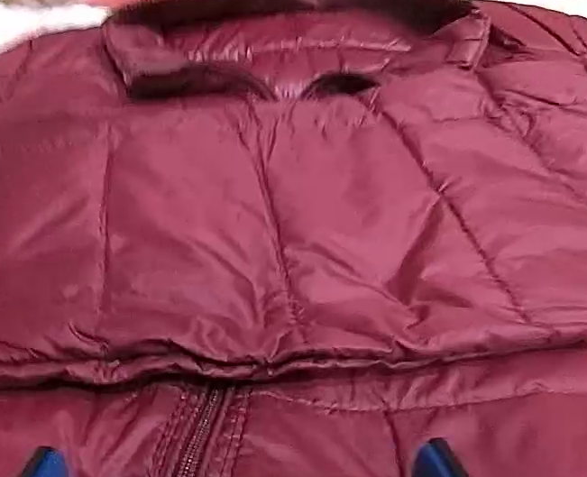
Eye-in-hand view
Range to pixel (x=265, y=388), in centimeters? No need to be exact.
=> 15 cm
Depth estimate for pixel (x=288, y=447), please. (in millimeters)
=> 132 mm
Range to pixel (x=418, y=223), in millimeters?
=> 196 mm
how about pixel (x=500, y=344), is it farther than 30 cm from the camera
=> no
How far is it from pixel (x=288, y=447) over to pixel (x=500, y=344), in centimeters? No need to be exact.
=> 7 cm
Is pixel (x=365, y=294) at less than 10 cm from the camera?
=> no
